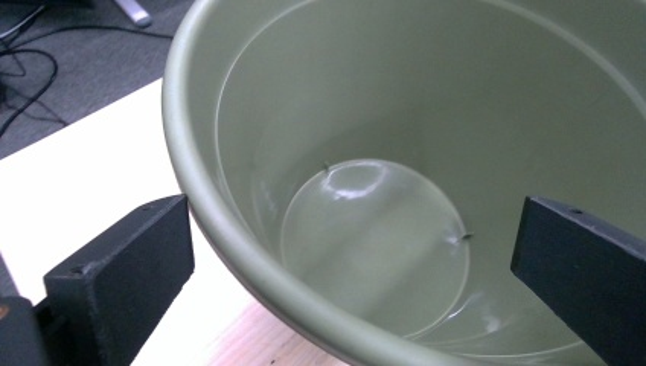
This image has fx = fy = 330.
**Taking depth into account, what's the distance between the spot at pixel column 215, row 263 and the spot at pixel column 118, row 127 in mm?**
192 mm.

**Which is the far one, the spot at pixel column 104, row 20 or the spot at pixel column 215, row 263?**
The spot at pixel column 104, row 20.

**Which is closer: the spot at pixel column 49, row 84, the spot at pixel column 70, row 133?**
The spot at pixel column 70, row 133.

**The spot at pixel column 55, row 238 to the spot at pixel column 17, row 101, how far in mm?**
1358 mm.

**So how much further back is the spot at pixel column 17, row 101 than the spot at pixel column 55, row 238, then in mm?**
943 mm.

